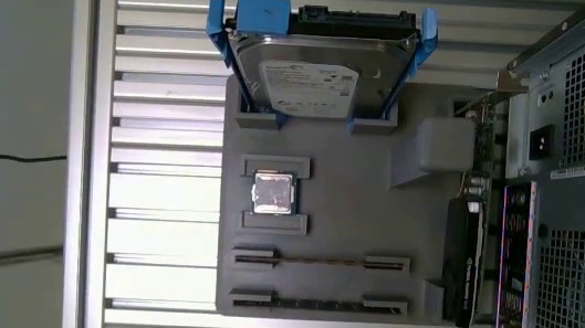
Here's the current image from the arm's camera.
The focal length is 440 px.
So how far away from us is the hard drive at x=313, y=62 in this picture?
248 mm.
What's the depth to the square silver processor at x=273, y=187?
357 mm.
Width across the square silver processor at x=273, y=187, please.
35 mm.
